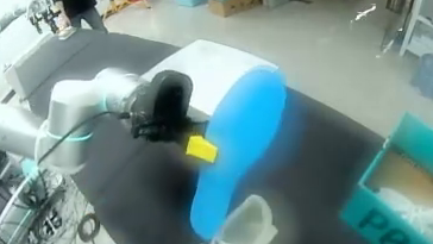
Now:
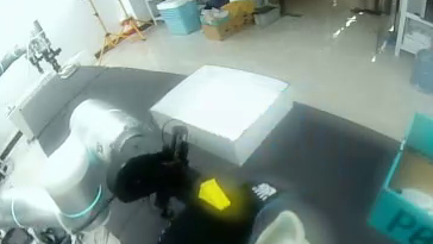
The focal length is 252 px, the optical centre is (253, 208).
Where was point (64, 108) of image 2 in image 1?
[59, 70]
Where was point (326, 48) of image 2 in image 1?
[330, 38]
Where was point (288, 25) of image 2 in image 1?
[295, 10]
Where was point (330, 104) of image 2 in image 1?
[324, 93]
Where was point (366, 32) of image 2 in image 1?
[374, 28]
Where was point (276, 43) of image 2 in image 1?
[280, 26]
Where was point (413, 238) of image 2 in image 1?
[384, 239]
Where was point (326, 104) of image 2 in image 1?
[321, 92]
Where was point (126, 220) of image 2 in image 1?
[103, 187]
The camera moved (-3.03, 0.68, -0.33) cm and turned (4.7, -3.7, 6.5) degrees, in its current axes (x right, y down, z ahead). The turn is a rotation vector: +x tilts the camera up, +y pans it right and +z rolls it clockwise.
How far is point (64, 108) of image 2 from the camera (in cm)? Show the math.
In image 1: (59, 70)
Lens distortion: too large to triangulate
Depth by eye ≈ 118.4 cm
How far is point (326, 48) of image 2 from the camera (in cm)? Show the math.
In image 1: (330, 38)
Lens distortion: too large to triangulate
Depth by eye ≈ 230.8 cm
